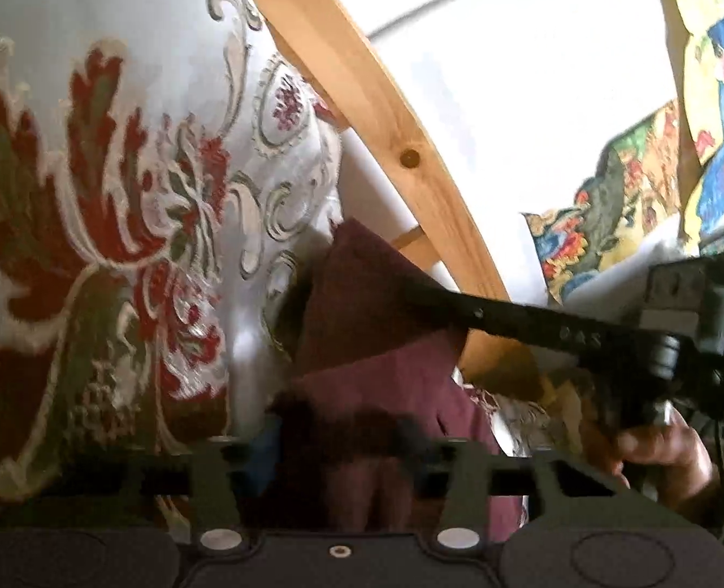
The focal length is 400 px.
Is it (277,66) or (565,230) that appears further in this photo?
(565,230)

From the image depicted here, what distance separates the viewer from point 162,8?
94mm

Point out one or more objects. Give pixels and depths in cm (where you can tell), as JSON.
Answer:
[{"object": "floral bedspread", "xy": [92, 223], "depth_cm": 7.7}, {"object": "maroon garment", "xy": [379, 331]}]

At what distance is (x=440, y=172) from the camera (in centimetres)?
37.6

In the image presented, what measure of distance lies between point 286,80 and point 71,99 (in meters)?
0.179

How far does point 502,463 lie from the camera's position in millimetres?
84

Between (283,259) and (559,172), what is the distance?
429 millimetres

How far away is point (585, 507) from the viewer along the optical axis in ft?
0.205

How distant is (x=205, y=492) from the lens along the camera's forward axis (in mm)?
68

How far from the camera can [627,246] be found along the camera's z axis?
63.2 centimetres

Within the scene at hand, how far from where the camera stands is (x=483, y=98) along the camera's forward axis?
0.408m

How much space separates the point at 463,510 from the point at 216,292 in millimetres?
136

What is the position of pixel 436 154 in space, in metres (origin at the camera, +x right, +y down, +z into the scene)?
(0.071, -0.132, 0.363)

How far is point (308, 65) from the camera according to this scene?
27.9cm

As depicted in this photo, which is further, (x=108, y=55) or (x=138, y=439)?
(x=138, y=439)

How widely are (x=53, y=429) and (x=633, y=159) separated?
2.340 ft

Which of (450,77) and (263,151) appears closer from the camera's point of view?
(263,151)

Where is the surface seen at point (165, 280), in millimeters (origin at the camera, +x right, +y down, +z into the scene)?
(-64, -5, 122)
